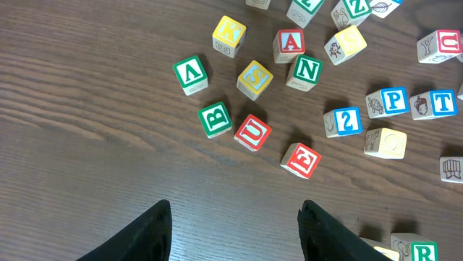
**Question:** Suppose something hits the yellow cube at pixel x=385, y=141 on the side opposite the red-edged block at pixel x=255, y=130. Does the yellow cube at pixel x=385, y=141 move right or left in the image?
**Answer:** Left.

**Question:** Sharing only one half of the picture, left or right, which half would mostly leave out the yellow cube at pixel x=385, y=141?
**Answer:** Left.

